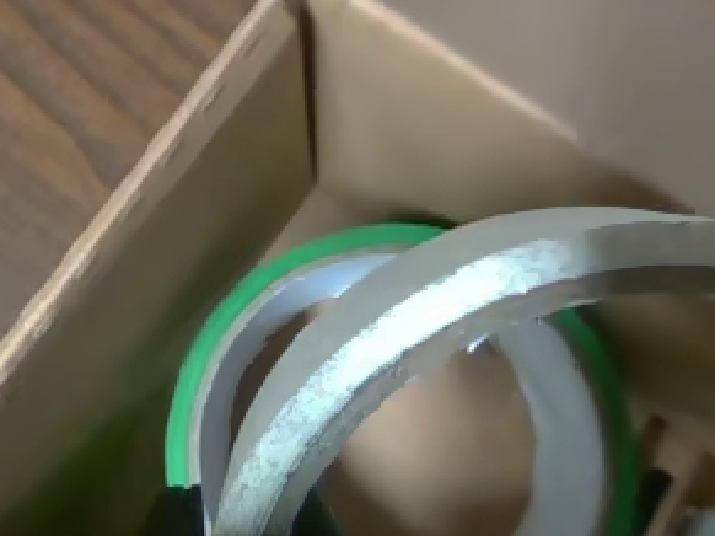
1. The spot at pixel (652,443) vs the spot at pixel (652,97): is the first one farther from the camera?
yep
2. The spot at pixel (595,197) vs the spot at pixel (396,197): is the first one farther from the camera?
nope
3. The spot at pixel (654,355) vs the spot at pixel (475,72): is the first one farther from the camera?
yep
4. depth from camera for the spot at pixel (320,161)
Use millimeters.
183 mm
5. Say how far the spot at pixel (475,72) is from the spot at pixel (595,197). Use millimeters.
27 mm
